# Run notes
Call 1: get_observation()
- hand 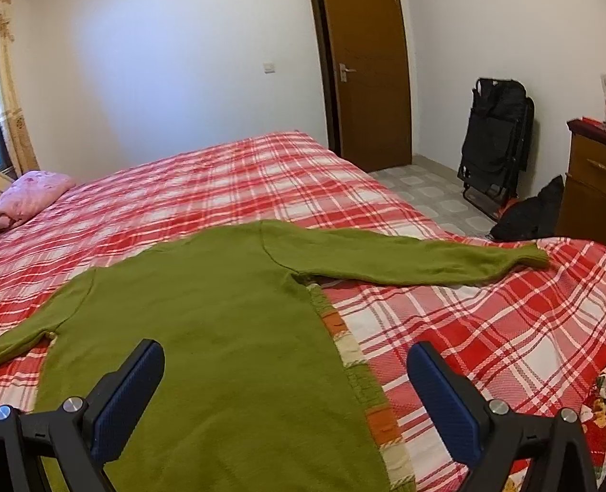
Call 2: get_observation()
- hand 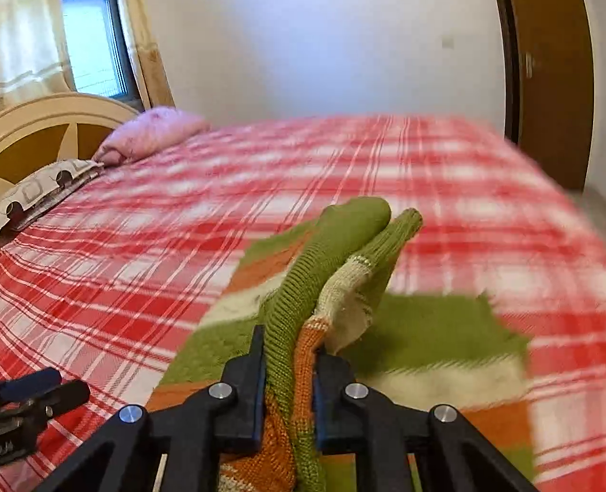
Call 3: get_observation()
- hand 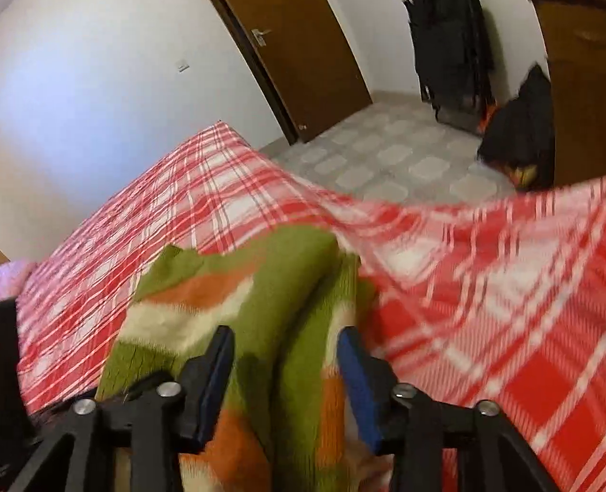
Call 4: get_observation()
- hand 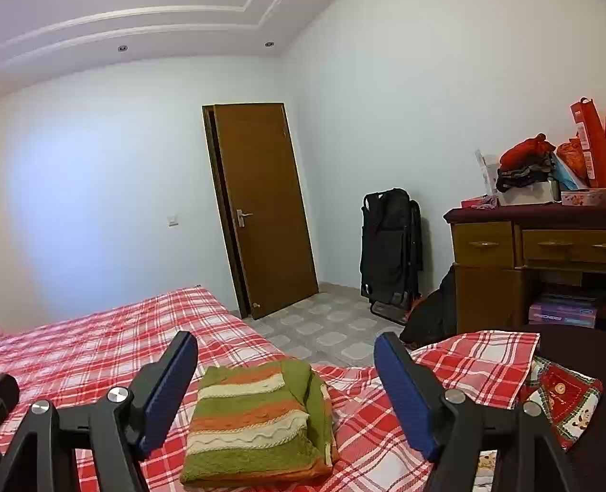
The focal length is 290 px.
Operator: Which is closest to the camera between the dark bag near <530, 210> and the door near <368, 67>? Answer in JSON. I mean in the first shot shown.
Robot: {"result": "dark bag"}
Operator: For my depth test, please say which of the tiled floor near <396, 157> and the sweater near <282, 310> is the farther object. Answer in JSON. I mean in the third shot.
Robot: {"result": "tiled floor"}
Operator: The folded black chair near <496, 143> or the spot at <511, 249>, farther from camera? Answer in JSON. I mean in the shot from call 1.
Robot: {"result": "folded black chair near <496, 143>"}
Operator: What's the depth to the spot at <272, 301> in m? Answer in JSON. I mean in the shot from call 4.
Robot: {"result_m": 2.81}
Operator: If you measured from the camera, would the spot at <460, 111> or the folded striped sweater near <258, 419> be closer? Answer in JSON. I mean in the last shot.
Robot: {"result": "folded striped sweater near <258, 419>"}
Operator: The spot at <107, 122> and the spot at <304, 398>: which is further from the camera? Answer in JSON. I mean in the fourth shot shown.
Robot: {"result": "spot at <107, 122>"}
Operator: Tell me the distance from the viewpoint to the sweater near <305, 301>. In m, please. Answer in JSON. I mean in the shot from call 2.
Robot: {"result_m": 0.11}
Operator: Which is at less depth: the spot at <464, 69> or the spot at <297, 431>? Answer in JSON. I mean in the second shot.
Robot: {"result": "spot at <297, 431>"}
